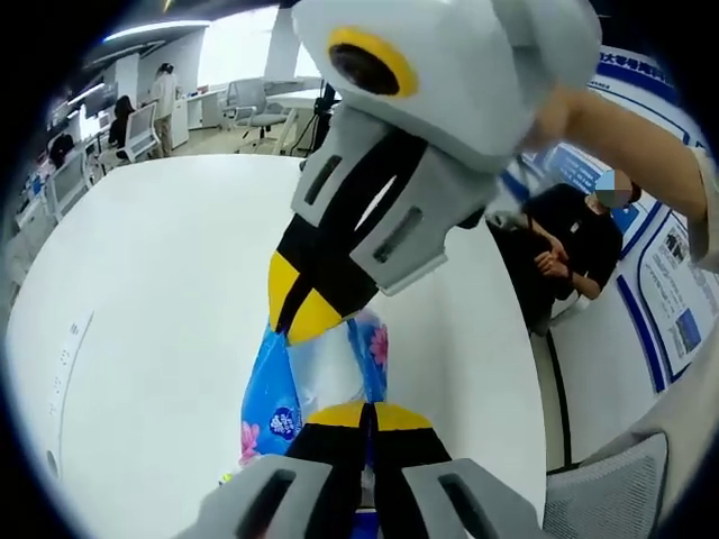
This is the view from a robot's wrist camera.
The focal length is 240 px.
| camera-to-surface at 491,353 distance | 0.238 m |
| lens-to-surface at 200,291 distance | 0.202 m |
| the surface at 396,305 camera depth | 0.249 m |
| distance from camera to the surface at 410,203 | 0.085 m |
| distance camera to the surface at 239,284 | 0.220 m |
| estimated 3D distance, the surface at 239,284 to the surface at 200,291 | 0.046 m |
